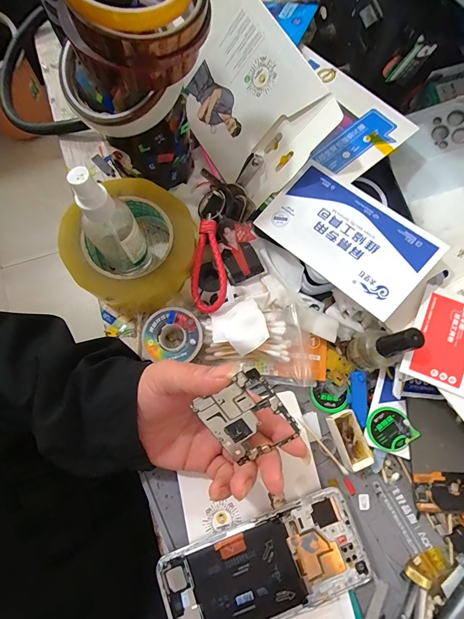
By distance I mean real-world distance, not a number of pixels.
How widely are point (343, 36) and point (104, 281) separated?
36.9 cm

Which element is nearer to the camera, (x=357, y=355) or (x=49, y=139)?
(x=357, y=355)

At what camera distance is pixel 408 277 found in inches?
10.07

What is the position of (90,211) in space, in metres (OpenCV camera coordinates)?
(-0.096, -0.067, 0.215)

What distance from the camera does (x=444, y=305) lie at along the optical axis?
0.880 feet

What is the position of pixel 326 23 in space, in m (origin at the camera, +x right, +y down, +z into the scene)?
(0.110, -0.331, 0.366)

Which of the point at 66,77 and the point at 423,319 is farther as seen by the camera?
the point at 66,77

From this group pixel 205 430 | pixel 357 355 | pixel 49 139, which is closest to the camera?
pixel 205 430

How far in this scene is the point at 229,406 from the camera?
0.21 meters

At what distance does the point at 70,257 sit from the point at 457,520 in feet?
1.35

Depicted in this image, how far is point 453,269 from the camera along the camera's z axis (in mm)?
278

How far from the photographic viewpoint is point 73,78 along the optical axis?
31.5cm

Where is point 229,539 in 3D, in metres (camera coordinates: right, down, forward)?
(-0.002, 0.189, 0.259)

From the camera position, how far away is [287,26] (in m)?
0.35

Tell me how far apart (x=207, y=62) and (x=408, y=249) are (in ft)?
0.91

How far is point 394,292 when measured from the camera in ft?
0.84

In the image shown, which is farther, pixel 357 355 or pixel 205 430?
pixel 357 355

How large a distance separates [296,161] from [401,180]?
114 millimetres

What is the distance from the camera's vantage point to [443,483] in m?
0.28

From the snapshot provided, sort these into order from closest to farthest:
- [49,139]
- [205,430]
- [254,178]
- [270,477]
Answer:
[270,477]
[205,430]
[254,178]
[49,139]

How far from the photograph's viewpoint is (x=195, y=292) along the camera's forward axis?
1.004 ft

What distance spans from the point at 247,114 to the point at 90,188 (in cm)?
18.7
